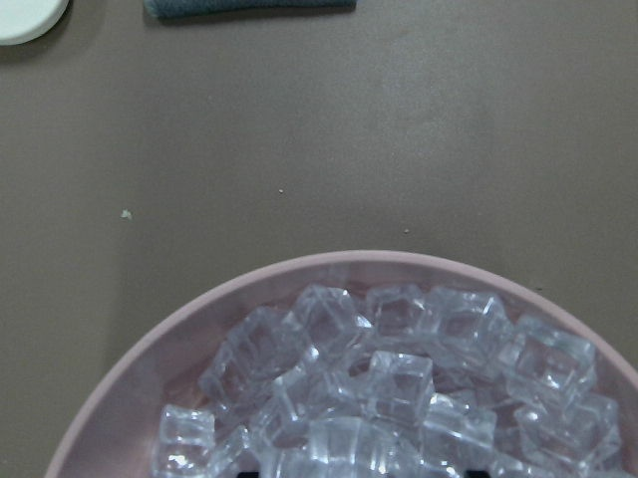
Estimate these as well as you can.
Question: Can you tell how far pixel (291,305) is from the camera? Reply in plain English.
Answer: Along the camera's viewing axis, pixel (291,305) is 17.0 centimetres out.

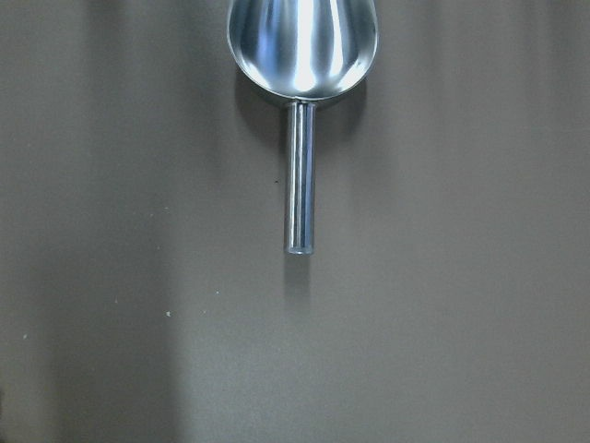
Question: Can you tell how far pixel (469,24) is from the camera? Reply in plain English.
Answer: Along the camera's viewing axis, pixel (469,24) is 32.2 centimetres out.

